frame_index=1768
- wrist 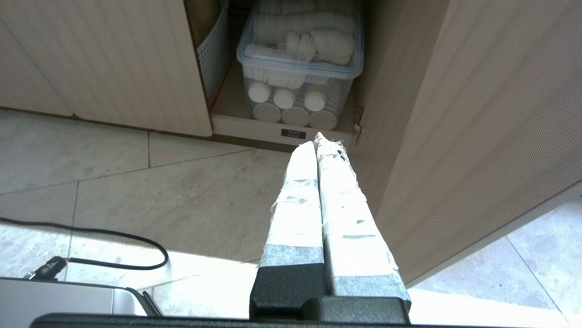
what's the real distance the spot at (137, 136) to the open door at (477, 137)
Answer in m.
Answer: About 0.914 m.
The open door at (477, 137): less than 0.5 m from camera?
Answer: Yes.
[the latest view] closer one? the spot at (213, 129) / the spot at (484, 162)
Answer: The spot at (484, 162).
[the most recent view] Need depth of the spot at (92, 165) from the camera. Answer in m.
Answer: About 0.842 m.
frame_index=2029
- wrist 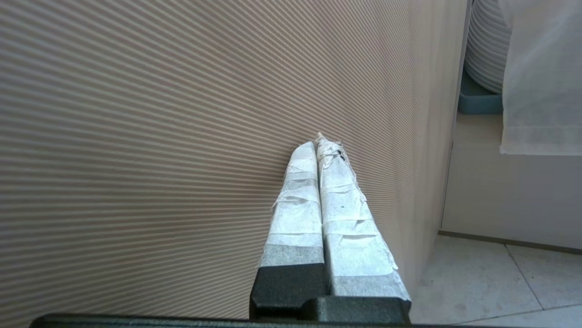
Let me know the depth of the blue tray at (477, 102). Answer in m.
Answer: About 0.500 m.
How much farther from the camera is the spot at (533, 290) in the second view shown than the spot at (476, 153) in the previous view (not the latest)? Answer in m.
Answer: 0.372 m.
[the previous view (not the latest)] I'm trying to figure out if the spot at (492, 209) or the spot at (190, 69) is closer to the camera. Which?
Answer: The spot at (492, 209).
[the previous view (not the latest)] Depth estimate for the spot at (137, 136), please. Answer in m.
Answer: About 0.914 m.
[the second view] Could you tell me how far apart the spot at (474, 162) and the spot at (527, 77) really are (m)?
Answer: About 0.166 m.
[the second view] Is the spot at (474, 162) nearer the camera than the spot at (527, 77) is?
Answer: No.
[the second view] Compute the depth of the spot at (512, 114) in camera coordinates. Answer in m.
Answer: About 0.474 m.
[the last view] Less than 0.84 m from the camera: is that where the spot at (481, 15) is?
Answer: Yes.
